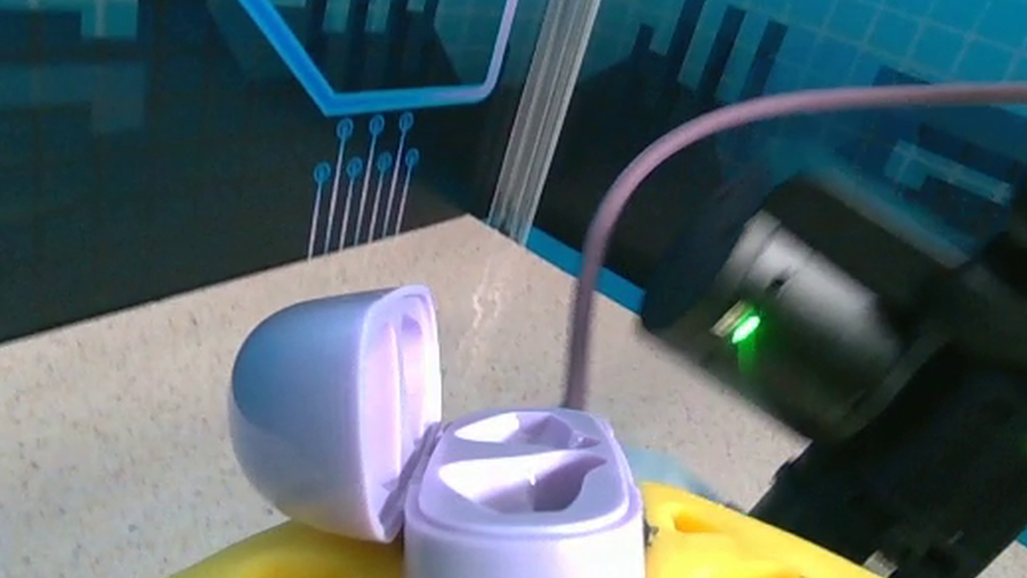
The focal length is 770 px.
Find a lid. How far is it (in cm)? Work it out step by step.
Position in the image: (335, 377)
Edges: (335, 297), (335, 533)
Span in pixels = 533 − 297 = 236 px
True span ≈ 2.1 cm
Distance from the camera = focal length × true span / span in pixels = 770 × 2.1 / 236 = 6.9 cm
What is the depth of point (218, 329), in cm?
58.0
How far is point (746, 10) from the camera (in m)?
0.72
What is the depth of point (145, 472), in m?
0.45
